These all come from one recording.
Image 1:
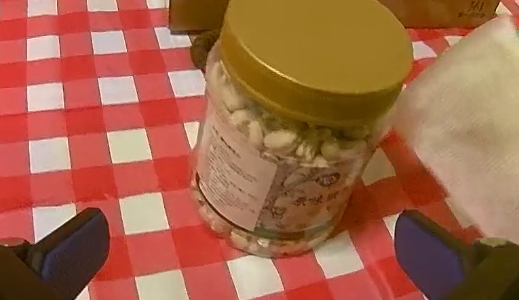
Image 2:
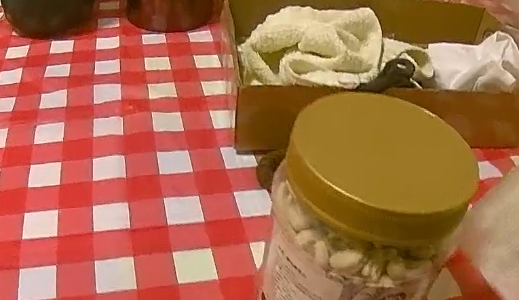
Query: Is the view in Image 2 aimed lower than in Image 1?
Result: no
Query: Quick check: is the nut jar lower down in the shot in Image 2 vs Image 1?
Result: yes
